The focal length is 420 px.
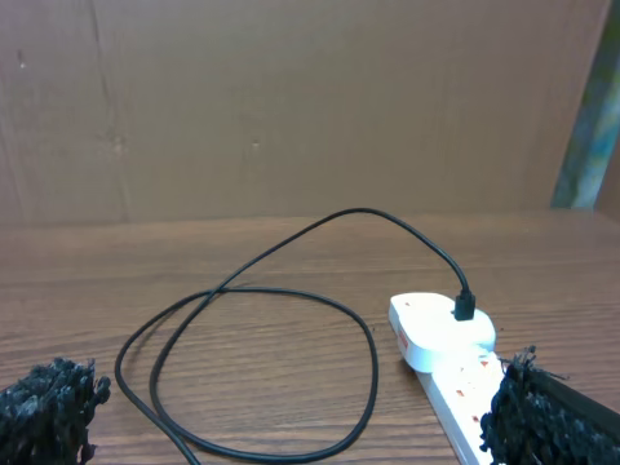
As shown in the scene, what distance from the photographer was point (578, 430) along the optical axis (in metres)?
0.071

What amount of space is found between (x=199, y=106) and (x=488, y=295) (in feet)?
1.413

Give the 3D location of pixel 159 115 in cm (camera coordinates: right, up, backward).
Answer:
(-20.5, 15.9, -56.1)

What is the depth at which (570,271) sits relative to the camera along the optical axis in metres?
0.507

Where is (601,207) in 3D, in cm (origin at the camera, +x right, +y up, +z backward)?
(46.7, 4.0, -68.0)

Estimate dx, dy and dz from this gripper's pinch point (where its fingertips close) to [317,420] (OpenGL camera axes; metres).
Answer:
(0.008, -0.103, -0.212)

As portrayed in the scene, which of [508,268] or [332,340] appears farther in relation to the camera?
[508,268]

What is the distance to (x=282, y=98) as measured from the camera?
1.875ft

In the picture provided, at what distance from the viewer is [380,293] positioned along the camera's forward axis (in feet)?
1.498

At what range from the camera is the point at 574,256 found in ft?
1.774

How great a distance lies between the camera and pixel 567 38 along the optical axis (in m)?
0.581

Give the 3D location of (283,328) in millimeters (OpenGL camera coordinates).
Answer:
(-26, -92, -401)

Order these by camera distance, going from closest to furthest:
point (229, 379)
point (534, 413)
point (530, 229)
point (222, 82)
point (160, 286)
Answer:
point (534, 413)
point (229, 379)
point (160, 286)
point (222, 82)
point (530, 229)

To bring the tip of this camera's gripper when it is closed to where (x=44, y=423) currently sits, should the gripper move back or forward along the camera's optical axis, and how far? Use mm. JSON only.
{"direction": "back", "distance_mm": 20}

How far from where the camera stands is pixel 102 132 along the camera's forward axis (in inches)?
22.07

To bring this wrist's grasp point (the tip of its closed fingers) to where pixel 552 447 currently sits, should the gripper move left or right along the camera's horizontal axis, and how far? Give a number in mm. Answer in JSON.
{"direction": "right", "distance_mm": 49}

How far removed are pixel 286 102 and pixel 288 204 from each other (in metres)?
0.149

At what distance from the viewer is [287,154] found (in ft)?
1.982

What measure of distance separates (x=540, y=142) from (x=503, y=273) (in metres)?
0.262

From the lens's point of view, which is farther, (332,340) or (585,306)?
(585,306)

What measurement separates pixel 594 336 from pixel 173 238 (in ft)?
1.619

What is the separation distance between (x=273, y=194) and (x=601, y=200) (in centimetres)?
52.6

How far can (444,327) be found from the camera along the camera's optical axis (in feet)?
1.042

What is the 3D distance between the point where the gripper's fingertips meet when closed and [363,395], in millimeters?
256

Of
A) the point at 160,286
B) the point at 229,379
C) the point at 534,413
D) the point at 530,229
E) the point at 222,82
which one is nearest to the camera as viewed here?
the point at 534,413

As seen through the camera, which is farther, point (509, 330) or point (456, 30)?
point (456, 30)

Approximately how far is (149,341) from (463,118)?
51.1 cm
